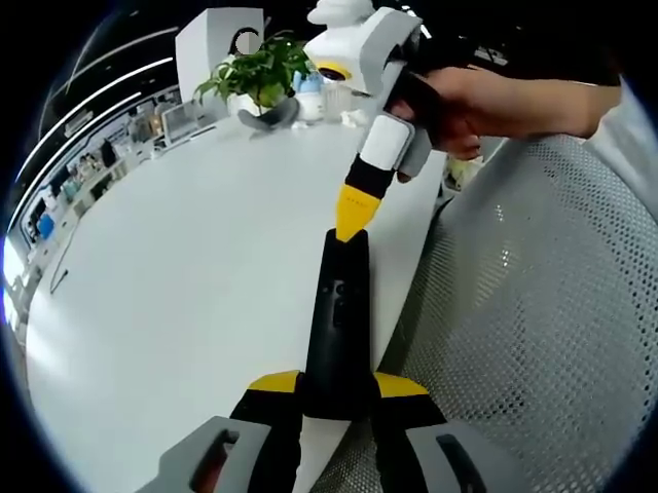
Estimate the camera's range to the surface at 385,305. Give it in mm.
The camera is 156 millimetres from the surface at 385,305.
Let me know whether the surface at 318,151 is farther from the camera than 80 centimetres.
nope
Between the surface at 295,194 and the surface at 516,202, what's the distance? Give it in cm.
About 23.6 centimetres apart.
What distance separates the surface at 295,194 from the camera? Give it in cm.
That's 25.6 centimetres.
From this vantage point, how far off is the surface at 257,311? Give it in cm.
Around 15.3 centimetres.
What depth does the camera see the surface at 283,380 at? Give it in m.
0.091 metres.
